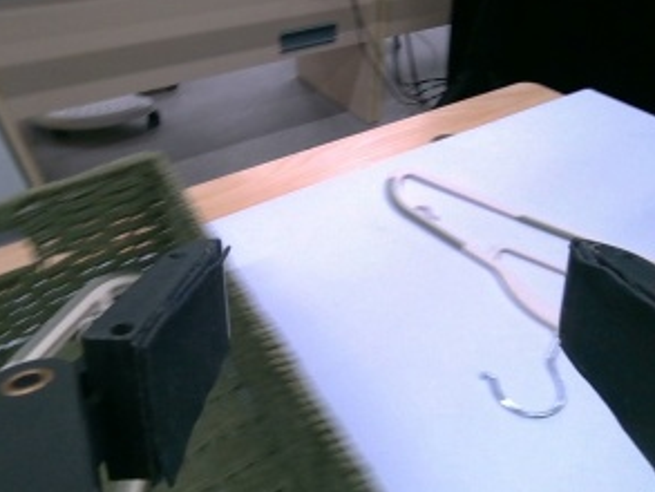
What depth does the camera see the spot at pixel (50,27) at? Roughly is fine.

120 centimetres

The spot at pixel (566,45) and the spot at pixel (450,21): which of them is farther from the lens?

the spot at pixel (450,21)

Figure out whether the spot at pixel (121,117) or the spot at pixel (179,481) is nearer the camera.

the spot at pixel (179,481)

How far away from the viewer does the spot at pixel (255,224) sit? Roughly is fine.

45 centimetres

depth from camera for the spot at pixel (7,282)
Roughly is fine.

31 centimetres

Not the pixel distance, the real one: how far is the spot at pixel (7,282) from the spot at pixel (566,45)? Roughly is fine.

137 centimetres

